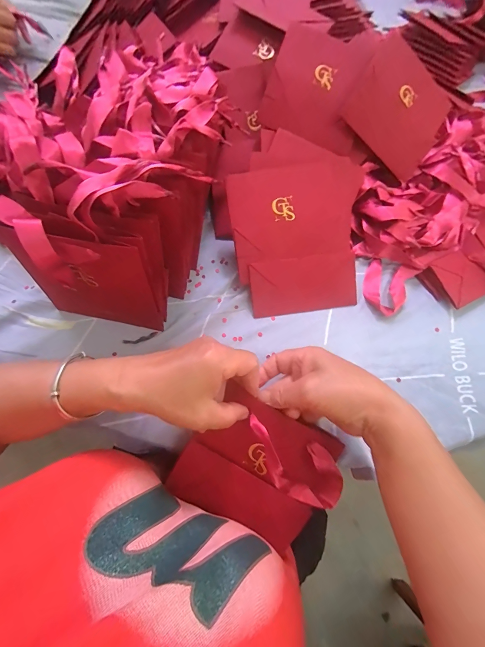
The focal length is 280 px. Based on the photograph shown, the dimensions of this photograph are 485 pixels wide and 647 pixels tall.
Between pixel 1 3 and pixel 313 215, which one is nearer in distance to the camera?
pixel 313 215

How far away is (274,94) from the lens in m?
0.392

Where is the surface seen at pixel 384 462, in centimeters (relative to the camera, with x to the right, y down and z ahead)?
(11.2, 11.0, 22.3)

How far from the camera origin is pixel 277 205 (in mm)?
359

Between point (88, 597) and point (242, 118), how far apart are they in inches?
20.91

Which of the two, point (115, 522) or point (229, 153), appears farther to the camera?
point (229, 153)

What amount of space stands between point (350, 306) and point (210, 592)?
1.050 feet

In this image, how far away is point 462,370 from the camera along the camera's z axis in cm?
35.1

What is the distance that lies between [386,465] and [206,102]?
1.366ft

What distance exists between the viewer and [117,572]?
186 mm

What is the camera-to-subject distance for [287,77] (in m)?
0.392

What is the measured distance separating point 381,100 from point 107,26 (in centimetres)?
45.3

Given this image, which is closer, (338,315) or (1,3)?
(338,315)

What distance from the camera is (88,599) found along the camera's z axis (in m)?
0.165

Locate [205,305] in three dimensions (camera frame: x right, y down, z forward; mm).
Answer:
(-48, -23, 367)

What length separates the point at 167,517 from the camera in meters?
0.233

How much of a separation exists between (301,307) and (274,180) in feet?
0.556

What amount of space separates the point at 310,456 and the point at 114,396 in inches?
7.22

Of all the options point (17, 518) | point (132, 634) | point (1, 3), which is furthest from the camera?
point (1, 3)

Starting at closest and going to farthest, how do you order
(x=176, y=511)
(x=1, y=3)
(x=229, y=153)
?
1. (x=176, y=511)
2. (x=229, y=153)
3. (x=1, y=3)

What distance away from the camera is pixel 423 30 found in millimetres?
589

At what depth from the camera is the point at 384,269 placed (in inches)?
15.77

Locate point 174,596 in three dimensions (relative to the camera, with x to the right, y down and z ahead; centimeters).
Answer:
(-4.2, 16.8, 17.3)
